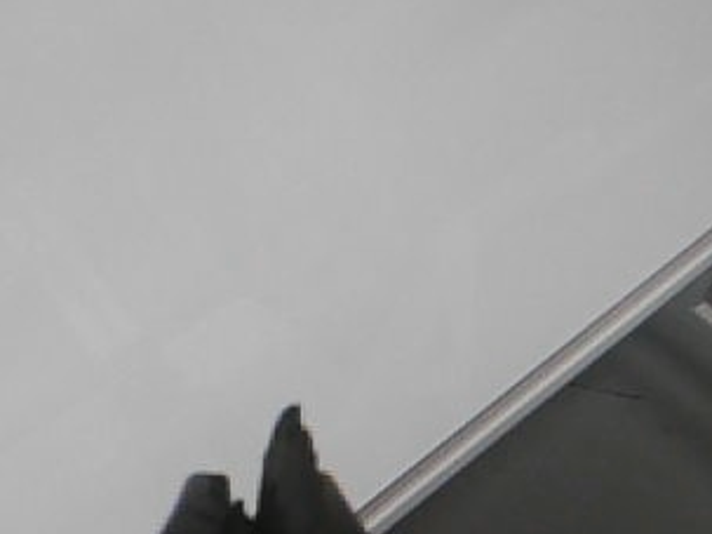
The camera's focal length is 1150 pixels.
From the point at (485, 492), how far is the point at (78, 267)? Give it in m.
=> I get 0.949 m.
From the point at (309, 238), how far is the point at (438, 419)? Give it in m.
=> I get 0.113 m.
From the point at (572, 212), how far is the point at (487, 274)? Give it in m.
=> I get 0.049 m.
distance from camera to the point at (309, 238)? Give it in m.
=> Its depth is about 0.431 m.
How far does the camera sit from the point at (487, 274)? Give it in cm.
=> It's 48.9 cm away.
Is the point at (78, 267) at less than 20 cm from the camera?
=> No
